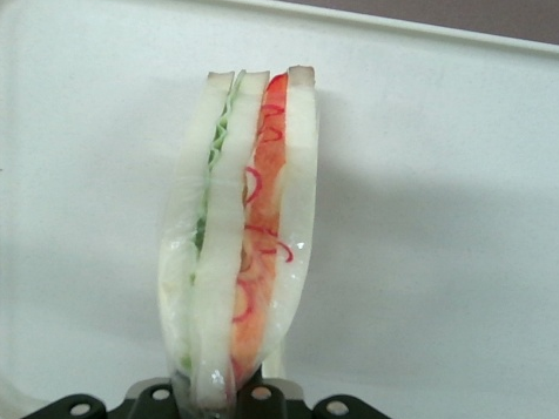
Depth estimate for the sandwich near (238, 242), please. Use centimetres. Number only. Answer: 14.1
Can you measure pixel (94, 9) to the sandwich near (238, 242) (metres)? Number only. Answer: 0.157
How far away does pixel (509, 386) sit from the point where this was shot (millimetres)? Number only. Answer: 271
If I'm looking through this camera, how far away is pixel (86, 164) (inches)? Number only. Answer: 9.5
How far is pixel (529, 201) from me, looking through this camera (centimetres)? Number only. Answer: 24.3
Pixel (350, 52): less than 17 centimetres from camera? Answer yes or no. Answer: no
